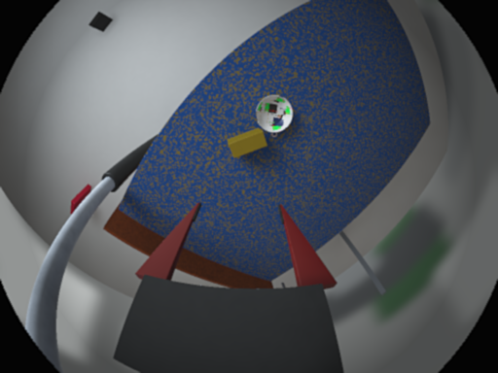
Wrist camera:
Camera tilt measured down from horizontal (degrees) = 59
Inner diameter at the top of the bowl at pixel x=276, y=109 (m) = 0.119
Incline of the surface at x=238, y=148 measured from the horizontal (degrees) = 0
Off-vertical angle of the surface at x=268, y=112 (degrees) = 90
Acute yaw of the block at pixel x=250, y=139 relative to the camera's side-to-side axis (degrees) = 19
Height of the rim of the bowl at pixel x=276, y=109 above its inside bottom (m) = 0.026
